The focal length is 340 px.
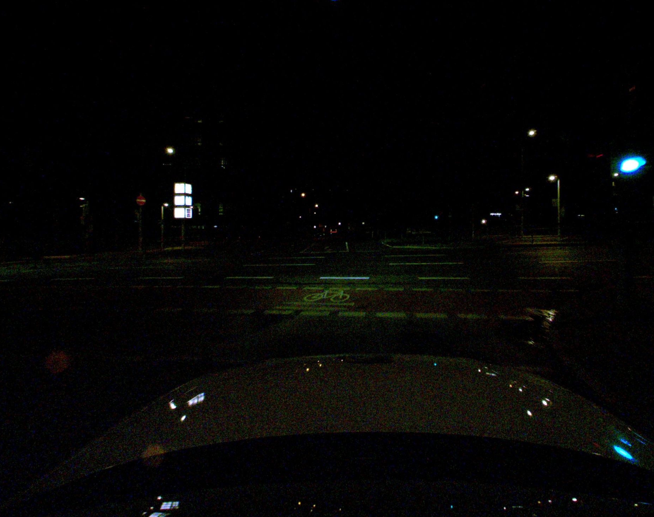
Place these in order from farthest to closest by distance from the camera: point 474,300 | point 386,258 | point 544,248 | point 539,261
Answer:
point 544,248 > point 386,258 > point 539,261 > point 474,300

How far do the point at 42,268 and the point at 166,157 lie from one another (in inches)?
1807

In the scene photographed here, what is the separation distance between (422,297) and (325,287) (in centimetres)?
254

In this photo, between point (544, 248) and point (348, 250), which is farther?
point (348, 250)

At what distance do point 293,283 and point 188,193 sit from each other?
17014 millimetres

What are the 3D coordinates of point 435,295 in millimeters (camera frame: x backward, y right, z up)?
(-7589, 2448, -815)

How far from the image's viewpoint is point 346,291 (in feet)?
27.1

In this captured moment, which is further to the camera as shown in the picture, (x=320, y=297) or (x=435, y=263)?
(x=435, y=263)

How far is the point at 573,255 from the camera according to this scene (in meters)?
14.3

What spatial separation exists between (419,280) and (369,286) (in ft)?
5.46

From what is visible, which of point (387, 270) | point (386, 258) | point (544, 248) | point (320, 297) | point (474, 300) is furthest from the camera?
point (544, 248)

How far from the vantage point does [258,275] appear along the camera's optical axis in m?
11.5

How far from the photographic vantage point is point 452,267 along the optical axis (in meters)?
12.2

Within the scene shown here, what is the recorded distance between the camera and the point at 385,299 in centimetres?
735

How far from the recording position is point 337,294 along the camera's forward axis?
797 centimetres

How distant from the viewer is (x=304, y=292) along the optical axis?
8244 mm

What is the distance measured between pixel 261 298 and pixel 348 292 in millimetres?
1963

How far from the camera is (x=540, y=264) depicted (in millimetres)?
12358

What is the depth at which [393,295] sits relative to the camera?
7669 millimetres

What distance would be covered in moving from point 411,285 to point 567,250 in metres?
12.1

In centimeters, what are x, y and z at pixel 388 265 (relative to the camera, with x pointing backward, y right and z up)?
(-1326, 242, -27)

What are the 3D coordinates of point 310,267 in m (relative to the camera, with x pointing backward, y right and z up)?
(-13.33, -0.59, -0.33)

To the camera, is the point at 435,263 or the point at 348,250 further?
the point at 348,250
